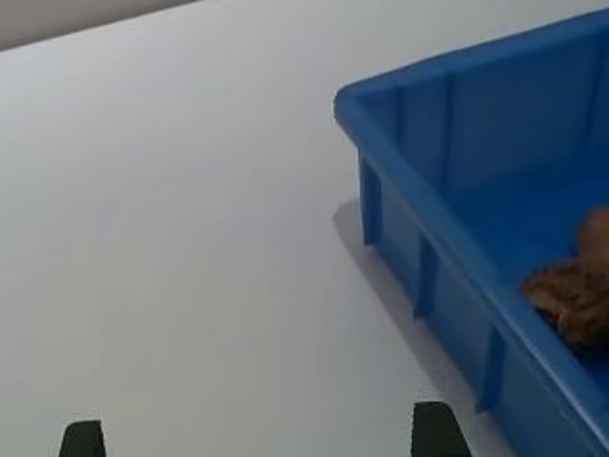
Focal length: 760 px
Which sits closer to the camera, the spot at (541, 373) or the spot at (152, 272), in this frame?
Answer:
The spot at (541, 373).
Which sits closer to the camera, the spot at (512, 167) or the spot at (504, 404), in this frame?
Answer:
The spot at (504, 404).
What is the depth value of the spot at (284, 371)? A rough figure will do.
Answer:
30 centimeters.
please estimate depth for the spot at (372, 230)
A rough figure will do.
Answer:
34 centimeters.
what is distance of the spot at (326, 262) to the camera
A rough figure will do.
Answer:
34 centimeters.
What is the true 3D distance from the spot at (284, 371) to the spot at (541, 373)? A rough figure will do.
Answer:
12 centimeters.
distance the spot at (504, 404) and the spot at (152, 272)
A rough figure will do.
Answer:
15 centimeters.
